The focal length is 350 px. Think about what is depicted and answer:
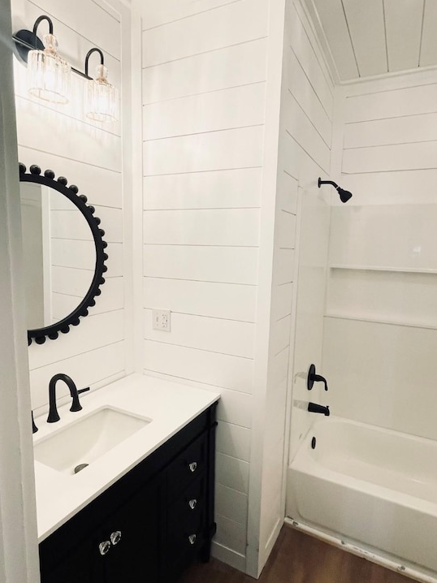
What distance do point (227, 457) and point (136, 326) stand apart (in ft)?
2.58

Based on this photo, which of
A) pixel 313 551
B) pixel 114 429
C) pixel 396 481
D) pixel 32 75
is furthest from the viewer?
pixel 396 481

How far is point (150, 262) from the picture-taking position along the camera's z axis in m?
1.76

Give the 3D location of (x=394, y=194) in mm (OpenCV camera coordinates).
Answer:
(1123, -619, 2179)

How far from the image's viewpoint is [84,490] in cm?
102

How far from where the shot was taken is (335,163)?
2.32 metres

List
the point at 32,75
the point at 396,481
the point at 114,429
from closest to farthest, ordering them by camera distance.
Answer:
the point at 32,75 → the point at 114,429 → the point at 396,481

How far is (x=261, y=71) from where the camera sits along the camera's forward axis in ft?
4.58

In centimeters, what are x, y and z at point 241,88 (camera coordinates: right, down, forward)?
(10, -85, 145)

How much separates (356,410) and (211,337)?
139cm

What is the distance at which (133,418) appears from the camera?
148cm

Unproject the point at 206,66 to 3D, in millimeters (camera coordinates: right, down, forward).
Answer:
(-50, -979, 1516)

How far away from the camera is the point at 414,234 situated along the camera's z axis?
6.90ft

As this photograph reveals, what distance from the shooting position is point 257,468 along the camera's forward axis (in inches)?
61.5

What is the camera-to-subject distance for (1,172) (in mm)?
496

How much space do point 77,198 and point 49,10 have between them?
68 centimetres

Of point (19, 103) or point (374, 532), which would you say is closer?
point (19, 103)

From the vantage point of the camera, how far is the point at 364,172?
225 cm

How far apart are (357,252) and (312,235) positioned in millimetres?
501

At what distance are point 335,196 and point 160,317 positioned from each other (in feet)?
4.78

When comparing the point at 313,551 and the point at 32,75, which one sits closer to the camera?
the point at 32,75

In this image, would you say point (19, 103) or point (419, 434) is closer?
point (19, 103)

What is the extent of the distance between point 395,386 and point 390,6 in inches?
81.1
